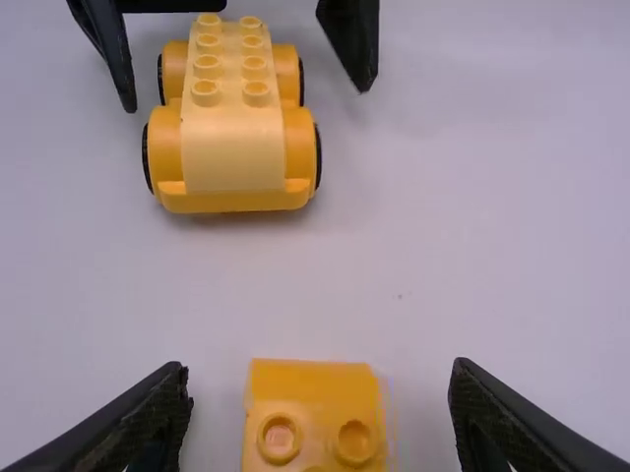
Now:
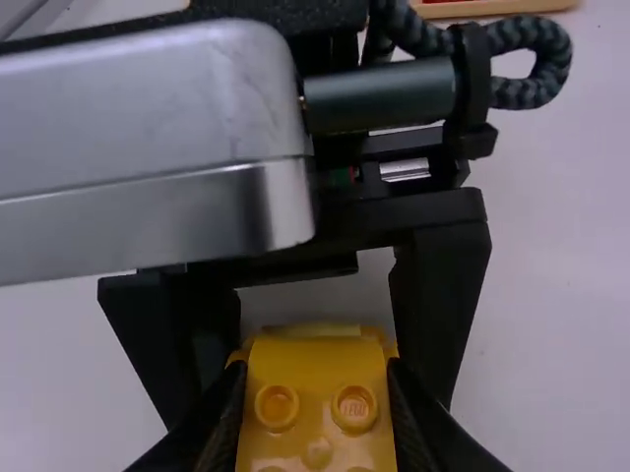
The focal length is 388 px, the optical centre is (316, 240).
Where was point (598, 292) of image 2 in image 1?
[434, 79]
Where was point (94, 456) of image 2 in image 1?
[31, 147]
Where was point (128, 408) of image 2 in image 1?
[59, 124]
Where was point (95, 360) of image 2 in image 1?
[24, 98]
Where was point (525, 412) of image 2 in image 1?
[376, 129]
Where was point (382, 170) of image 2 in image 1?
out of view
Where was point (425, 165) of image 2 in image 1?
out of view
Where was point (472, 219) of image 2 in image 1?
out of view
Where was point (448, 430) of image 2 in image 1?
on the gripper
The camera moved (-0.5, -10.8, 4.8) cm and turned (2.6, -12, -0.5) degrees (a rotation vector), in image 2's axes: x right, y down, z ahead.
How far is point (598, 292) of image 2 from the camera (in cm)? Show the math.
Match in image 1: (434, 79)
Lens distortion: small
Corrected for the turn = (434, 79) rotated by (-2.6, 12, 0.5) degrees = (529, 87)
Disparity in y = 87 - 292 = -205 px
Pixels from centre = 87 - 240 = -153 px
Depth = (focal length × move down - pixels from centre × move ahead) / disparity = (388 × (-10.8) - (-153) × 4.8) / (-205) = (-4190.4 - (-734.4)) / (-205) = -3456 / (-205) = 16.9 cm
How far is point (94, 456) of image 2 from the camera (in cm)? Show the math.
Match in image 1: (31, 147)
Lens distortion: small
Corrected for the turn = (31, 147) rotated by (-2.6, 12, 0.5) degrees = (143, 173)
Disparity in y = 173 - 456 = -283 px
Pixels from centre = 173 - 240 = -67 px
Depth = (focal length × move down - pixels from centre × move ahead) / disparity = (388 × (-10.8) - (-67) × 4.8) / (-283) = (-4190.4 - (-321.6)) / (-283) = -3868.8 / (-283) = 13.7 cm
